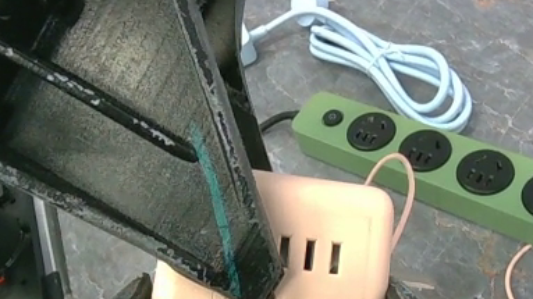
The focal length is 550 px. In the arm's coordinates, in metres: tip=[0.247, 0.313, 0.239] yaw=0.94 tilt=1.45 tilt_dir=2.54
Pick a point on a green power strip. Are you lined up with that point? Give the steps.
Green power strip: pixel (473, 175)
Going straight down, the gripper lands at: (268, 295)
Gap right in the picture ~ 0.086 m
Gap up in the picture ~ 0.157 m
Picture right, in the arm's axes = (cos(yaw), sin(yaw)) = (cos(0.94), sin(0.94)) = (0.590, 0.808)
Picture up, in the arm's axes = (-sin(yaw), cos(yaw)) = (-0.808, 0.590)
Move = gap right * picture right + gap up * picture up = 0.086 * (0.590, 0.808) + 0.157 * (-0.808, 0.590) = (-0.076, 0.162) m
Target = tip + move = (0.247, 0.313) + (-0.076, 0.162) = (0.171, 0.475) m
Distance to move = sqrt((-0.076)**2 + 0.162**2) = 0.179 m
Lined up (within 0.02 m)? 0.179 >= 0.02, so no
